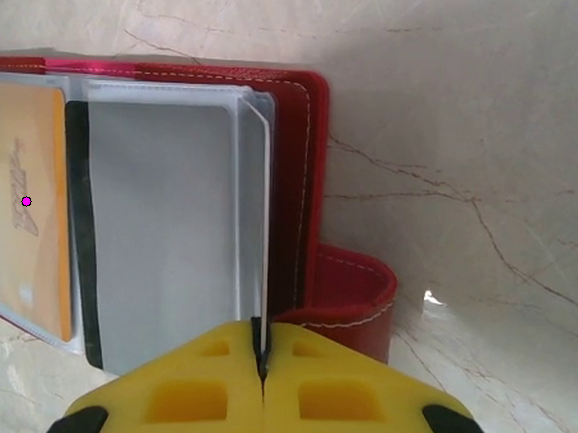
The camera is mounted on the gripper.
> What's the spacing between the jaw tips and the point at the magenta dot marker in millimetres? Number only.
114
